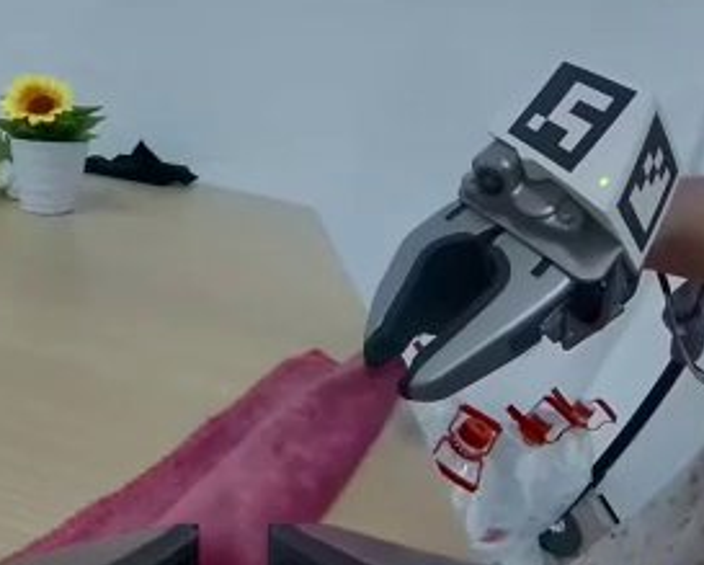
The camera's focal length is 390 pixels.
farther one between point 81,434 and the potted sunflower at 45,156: The potted sunflower at 45,156.
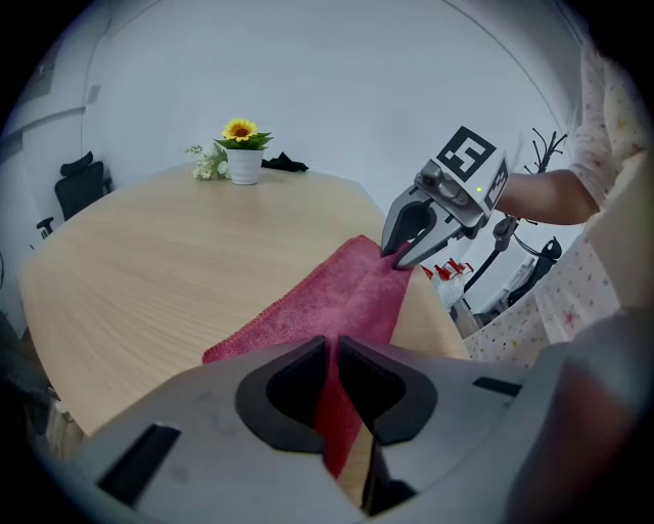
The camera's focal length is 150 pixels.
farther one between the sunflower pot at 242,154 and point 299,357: The sunflower pot at 242,154.
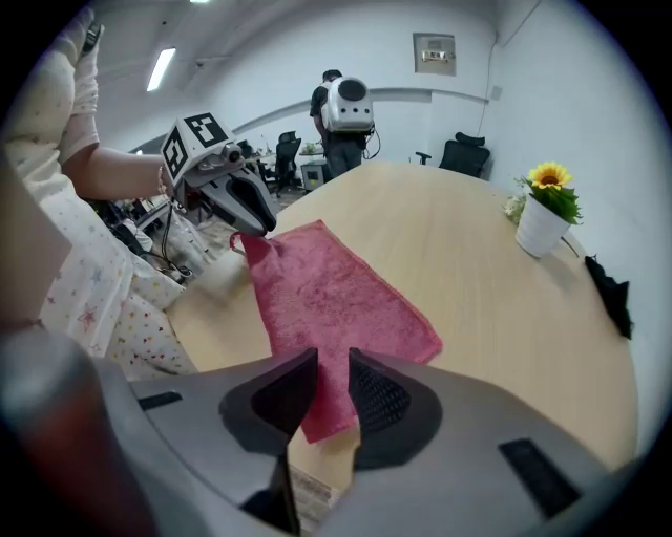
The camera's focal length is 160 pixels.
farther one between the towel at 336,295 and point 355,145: Point 355,145.
